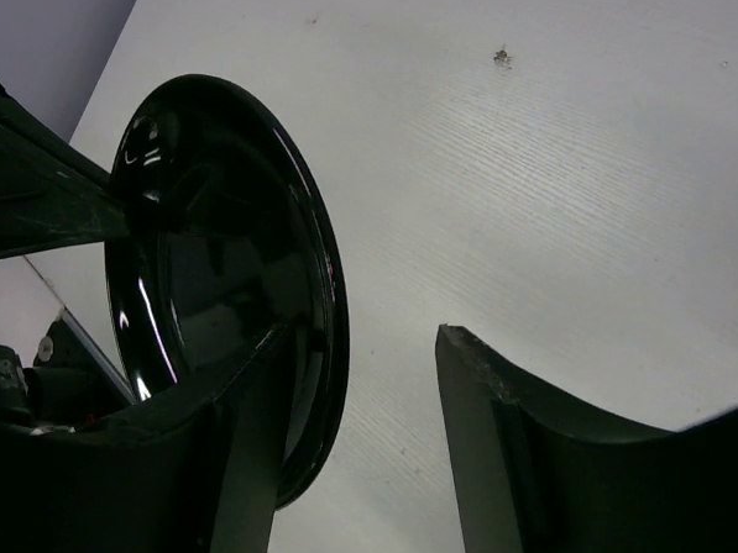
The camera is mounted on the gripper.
What's the depth of pixel (622,58) in this frame?
From the look of it, pixel (622,58) is 32.1 cm from the camera.
Estimate how far from the lens pixel (203,409) is.
Seen from the camera, pixel (203,409) lies at a depth of 8.1 cm.
distance camera pixel (163,406)
The camera is separated from pixel (163,406) by 8.3 cm.
Would you say pixel (89,182) is behind pixel (119,495), depth-wise, from the camera's view? Return a boolean.
true
Estimate the distance between the camera and pixel (354,459).
The camera's distance to pixel (354,459) comes out to 37.7 cm.
If I'm looking through this camera, how far away is pixel (61,305)?
In camera coordinates, pixel (61,305) has a depth of 58.0 cm.
